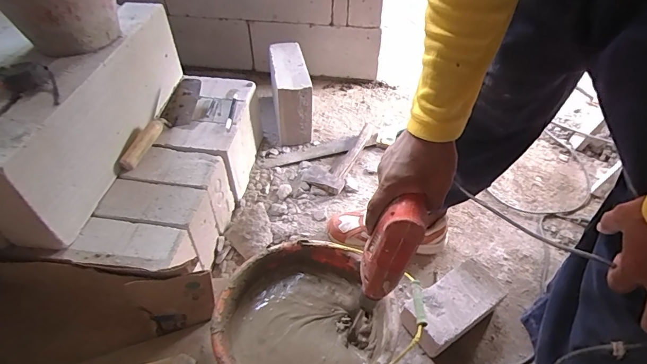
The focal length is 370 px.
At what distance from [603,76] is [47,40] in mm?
899

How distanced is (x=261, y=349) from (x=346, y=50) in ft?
3.63

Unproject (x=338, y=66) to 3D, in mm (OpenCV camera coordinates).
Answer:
(55, -439, 1397)

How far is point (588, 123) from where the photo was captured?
1072 mm

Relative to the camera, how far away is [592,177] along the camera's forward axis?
3.434 feet

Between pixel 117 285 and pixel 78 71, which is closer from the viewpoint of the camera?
pixel 117 285

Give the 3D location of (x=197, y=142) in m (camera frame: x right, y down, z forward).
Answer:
(-0.294, -0.092, 0.858)

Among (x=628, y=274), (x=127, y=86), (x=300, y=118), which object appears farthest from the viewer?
(x=300, y=118)

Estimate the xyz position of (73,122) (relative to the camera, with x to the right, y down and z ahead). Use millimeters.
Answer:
(-436, -104, 644)

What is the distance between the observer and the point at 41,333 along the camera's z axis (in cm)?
69.5

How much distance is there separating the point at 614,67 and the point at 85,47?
85.7 centimetres

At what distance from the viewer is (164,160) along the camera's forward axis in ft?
2.67

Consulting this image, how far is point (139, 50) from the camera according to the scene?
806 millimetres

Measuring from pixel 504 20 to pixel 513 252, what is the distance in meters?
0.68

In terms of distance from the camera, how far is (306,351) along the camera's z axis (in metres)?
0.59

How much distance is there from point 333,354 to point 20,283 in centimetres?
59.2

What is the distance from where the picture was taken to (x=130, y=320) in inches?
27.86

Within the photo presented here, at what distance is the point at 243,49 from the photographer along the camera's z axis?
4.525ft

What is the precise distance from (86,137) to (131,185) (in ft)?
0.43

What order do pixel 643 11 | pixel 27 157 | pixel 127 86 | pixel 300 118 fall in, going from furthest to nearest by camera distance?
pixel 300 118 → pixel 127 86 → pixel 27 157 → pixel 643 11

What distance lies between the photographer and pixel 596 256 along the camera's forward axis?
1.546ft

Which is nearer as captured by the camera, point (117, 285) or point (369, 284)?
point (369, 284)
